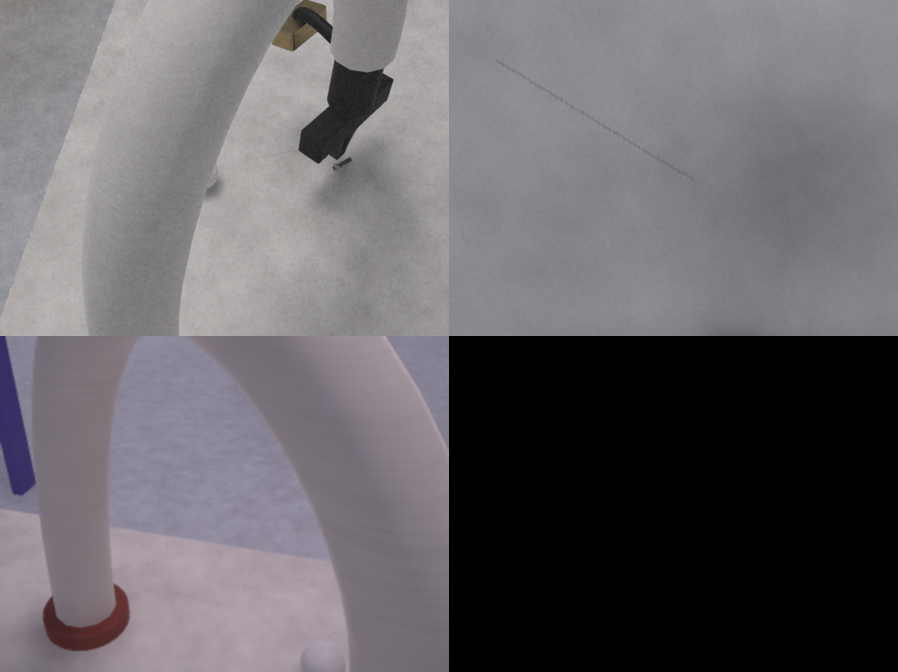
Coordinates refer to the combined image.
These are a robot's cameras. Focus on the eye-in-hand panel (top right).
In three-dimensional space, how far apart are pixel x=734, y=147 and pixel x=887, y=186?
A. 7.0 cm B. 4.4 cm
B
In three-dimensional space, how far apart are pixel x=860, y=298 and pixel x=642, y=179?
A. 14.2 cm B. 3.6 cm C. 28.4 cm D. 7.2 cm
D
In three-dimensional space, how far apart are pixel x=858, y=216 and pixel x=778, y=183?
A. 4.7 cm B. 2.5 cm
B
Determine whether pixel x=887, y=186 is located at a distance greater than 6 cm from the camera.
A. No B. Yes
B
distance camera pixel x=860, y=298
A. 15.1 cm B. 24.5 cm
A
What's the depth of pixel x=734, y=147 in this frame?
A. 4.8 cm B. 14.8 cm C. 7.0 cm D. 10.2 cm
B
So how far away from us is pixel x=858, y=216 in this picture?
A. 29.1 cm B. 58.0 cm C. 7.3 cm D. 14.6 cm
D
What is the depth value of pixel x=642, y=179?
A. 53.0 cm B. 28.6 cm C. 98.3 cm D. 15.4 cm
D
